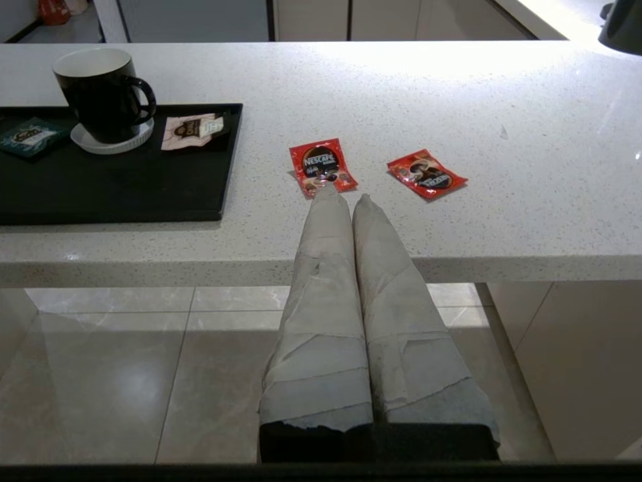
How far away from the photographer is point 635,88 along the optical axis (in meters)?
0.718

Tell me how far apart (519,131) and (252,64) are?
46.1 cm

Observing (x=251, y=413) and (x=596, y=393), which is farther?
(x=251, y=413)

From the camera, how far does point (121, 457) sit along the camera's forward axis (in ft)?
3.585

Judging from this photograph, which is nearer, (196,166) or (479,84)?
(196,166)

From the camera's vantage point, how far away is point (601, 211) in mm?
485

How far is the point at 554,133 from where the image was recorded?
23.76 inches

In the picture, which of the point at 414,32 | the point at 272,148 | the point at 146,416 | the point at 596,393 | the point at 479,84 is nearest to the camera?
the point at 272,148

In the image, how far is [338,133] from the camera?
0.596 m

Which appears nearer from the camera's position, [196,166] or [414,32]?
[196,166]

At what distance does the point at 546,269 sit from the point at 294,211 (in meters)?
0.270

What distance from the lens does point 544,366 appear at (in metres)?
1.127

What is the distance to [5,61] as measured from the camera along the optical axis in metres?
0.778

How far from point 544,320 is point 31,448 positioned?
1.386m

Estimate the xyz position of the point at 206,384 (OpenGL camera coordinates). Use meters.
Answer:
(-0.329, -0.415, -1.242)

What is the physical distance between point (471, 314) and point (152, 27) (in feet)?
5.863

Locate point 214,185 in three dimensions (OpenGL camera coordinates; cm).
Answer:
(-12.4, 6.5, -50.4)

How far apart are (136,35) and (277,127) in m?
1.705

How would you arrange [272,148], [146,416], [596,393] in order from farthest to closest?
[146,416]
[596,393]
[272,148]

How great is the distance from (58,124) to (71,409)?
91.9 centimetres

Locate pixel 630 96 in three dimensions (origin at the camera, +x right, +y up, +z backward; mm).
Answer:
(500, 233, -697)

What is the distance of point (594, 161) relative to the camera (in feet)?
1.822

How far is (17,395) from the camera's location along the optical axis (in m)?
1.209
